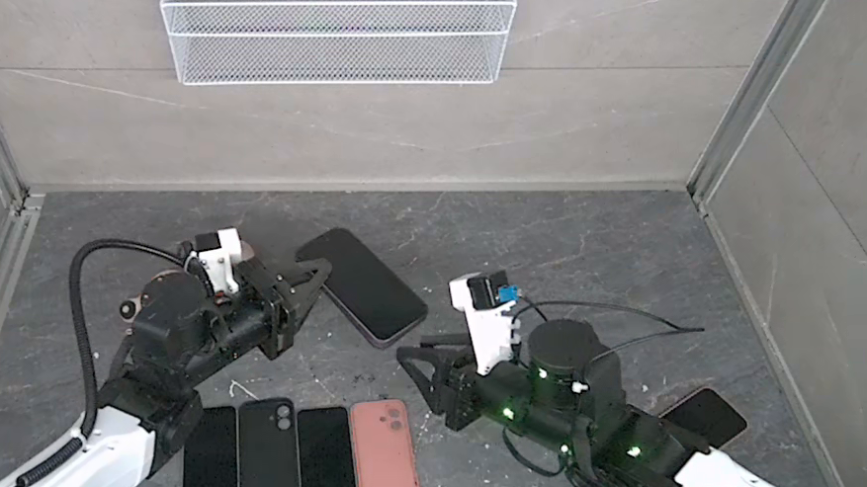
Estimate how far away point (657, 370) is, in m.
1.016
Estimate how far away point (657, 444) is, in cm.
57.9
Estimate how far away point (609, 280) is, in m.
1.118
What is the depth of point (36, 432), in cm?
94.8
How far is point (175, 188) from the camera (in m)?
1.243
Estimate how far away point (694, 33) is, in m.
1.049
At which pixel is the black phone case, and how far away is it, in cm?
(268, 429), 95.1 cm
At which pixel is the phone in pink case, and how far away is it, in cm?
(327, 474), 90.1 cm
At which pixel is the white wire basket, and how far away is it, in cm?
(320, 31), 95.6 cm
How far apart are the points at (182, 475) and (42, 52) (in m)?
0.645
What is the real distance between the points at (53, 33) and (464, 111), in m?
0.628
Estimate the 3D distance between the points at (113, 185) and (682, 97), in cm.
95.6
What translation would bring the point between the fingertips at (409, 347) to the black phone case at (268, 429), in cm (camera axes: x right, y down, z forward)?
-16.5, 13.3, 18.7
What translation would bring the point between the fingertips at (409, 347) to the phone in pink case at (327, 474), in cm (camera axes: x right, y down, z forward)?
-8.7, 17.8, 13.8
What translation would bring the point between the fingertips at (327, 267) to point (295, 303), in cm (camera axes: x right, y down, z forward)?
-3.2, 3.5, -6.1
